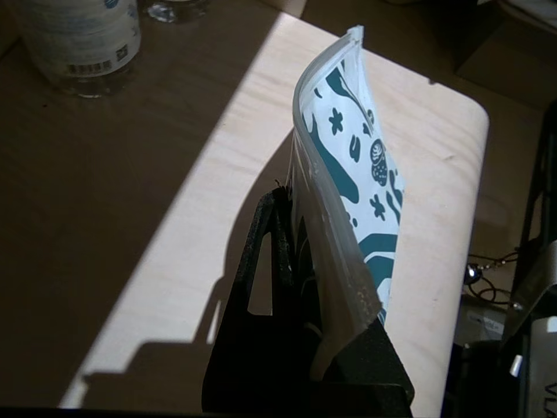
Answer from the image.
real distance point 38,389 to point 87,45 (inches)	7.2
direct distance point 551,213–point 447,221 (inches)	9.3
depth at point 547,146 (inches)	18.8
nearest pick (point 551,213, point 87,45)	point 87,45
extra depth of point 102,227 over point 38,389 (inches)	1.5
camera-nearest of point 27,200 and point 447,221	point 27,200
